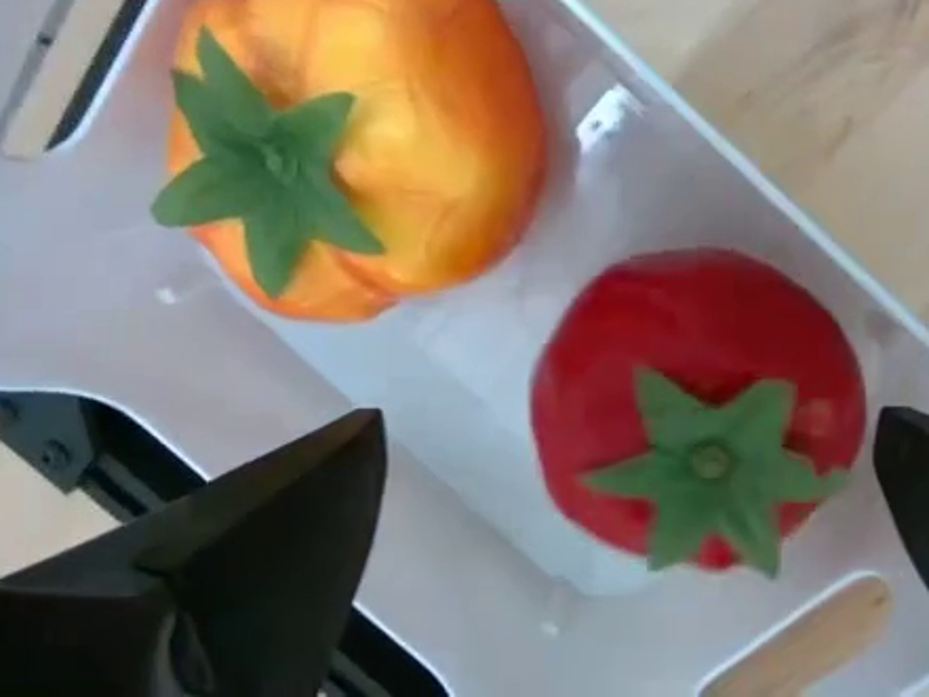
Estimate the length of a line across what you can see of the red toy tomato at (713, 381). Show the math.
Real size ≈ 6.5 cm
Edges: (607, 543), (784, 276)
Size in pixels = √((784 - 607)² + (543 - 276)²) = 320 px
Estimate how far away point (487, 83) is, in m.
0.12
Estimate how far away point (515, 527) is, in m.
0.22
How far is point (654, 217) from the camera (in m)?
0.18
